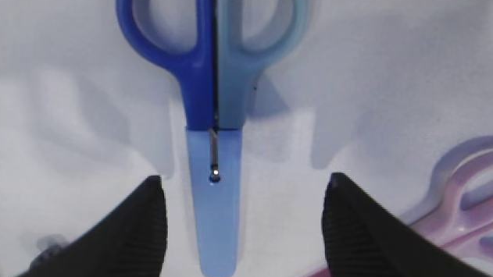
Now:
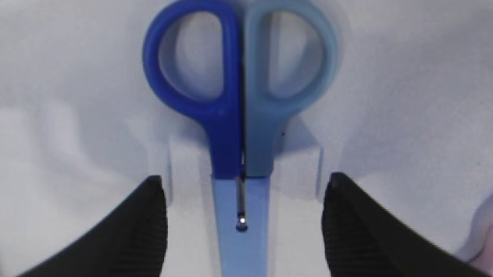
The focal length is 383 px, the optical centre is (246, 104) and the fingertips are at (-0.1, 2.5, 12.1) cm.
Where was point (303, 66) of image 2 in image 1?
[274, 20]
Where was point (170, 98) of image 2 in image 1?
[145, 50]
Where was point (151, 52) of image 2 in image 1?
[124, 2]
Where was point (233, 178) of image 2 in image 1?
[207, 129]
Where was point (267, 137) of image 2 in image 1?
[239, 90]
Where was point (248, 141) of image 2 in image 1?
[220, 94]
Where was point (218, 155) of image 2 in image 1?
[192, 107]
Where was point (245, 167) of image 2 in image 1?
[218, 119]
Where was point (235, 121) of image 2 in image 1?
[208, 73]
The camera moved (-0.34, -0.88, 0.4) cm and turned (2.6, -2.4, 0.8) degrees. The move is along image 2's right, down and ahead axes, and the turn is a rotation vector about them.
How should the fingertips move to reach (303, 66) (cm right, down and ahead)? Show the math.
Same point in image 1: (274, 20)
Lens distortion: small
With the camera's turn undone = (274, 20) rotated by (-2.6, 2.4, -0.8) degrees = (289, 37)
Parallax in y = 37 - 66 = -29 px
Pixels from centre = 37 - 104 = -67 px
Depth = (focal length · move down - pixels from centre · move ahead) / parallax = (383 · (-0.88) - (-67) · 0.4) / (-29) = (-337.04 - (-26.8)) / (-29) = -310.24 / (-29) = 10.7 cm
Right of the camera = (x - centre x) · depth / focal length = (303 - 246) · 10.7 / 383 = 1.6 cm
Down from the camera = (y - centre y) · depth / focal length = (66 - 104) · 10.7 / 383 = -1.1 cm
Offset = (right, down, depth) - fingertips = (1.6, -1.1, 10.7) - (-0.1, 2.5, 12.1) = (1.7, -3.6, -1.4) cm
If I closed now, would that point be between the fingertips? no
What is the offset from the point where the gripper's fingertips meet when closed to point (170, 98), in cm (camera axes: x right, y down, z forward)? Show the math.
Same point in image 1: (145, 50)
Lens distortion: small
With the camera's turn undone = (145, 50) rotated by (-2.6, 2.4, -0.8) degrees = (162, 69)
Parallax in y = 69 - 98 = -29 px
Pixels from centre = 69 - 104 = -35 px
Depth = (focal length · move down - pixels from centre · move ahead) / parallax = (383 · (-0.88) - (-35) · 0.4) / (-29) = (-337.04 - (-14)) / (-29) = -323.04 / (-29) = 11.1 cm
Right of the camera = (x - centre x) · depth / focal length = (170 - 246) · 11.1 / 383 = -2.2 cm
Down from the camera = (y - centre y) · depth / focal length = (98 - 104) · 11.1 / 383 = -0.2 cm
Offset = (right, down, depth) - fingertips = (-2.2, -0.2, 11.1) - (-0.1, 2.5, 12.1) = (-2.1, -2.7, -1.0) cm
If I closed now, would that point be between the fingertips? no
